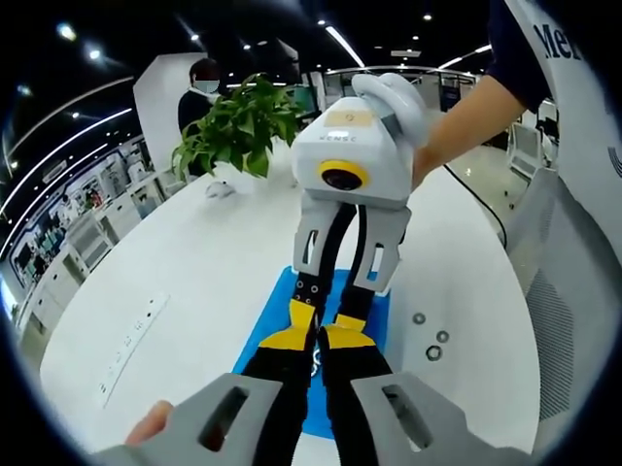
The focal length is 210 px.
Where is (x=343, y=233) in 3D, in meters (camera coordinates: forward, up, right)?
(0.172, 0.001, 0.024)

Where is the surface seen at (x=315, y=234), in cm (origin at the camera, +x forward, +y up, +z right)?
(16.2, 0.0, 0.0)

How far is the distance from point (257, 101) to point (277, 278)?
468 mm

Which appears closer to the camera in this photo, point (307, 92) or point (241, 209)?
point (241, 209)

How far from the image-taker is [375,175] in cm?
10.4

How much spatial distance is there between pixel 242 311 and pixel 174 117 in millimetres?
3599

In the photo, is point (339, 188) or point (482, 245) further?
point (482, 245)

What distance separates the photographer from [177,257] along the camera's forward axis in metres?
0.395

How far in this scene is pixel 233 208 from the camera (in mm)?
546

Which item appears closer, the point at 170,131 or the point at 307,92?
the point at 307,92

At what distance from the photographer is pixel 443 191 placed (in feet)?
1.413

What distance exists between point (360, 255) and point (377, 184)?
55mm

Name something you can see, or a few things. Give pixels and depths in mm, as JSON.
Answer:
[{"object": "potted plant", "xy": [238, 127], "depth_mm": 395}]

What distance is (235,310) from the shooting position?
0.866 ft

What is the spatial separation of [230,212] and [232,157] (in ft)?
0.492

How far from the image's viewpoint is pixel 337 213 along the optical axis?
0.158m

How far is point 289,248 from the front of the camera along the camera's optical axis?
0.360m

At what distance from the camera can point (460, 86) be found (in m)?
3.378
